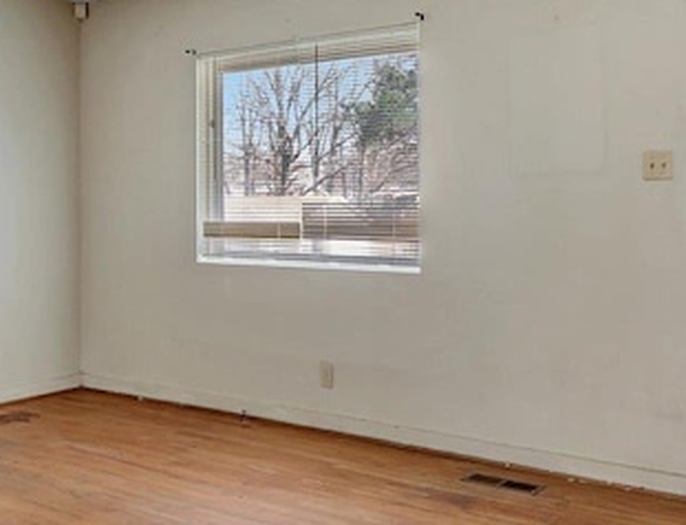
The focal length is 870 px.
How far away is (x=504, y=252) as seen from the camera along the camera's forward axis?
4054 mm

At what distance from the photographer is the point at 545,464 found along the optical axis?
3963 mm

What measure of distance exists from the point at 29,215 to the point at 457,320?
114 inches

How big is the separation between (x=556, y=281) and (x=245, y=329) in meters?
1.93

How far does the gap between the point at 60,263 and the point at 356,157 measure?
229 cm

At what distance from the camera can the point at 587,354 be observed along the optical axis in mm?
3825

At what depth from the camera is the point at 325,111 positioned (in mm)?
4724

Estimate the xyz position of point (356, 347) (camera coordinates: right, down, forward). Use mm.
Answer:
(70, 436, 4588)

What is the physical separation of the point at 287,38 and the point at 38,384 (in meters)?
2.72

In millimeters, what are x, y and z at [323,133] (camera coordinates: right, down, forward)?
(-108, -707, 4740)

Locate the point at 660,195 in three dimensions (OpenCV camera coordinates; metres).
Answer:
(1.32, -0.28, 3.60)

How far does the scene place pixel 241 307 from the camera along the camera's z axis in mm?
5067

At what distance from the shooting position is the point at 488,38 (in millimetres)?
4045

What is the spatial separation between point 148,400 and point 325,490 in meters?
2.05

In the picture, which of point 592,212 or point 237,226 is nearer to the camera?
point 592,212

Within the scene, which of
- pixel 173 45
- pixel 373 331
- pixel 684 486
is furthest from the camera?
pixel 173 45

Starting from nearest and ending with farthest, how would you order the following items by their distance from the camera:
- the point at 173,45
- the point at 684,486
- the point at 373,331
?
1. the point at 684,486
2. the point at 373,331
3. the point at 173,45

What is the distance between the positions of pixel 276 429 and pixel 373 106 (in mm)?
1803

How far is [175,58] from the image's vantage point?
531 cm

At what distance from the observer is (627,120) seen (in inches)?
144

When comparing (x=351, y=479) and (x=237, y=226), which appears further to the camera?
(x=237, y=226)

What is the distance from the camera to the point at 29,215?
5.54 meters

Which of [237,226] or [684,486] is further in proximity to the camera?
[237,226]
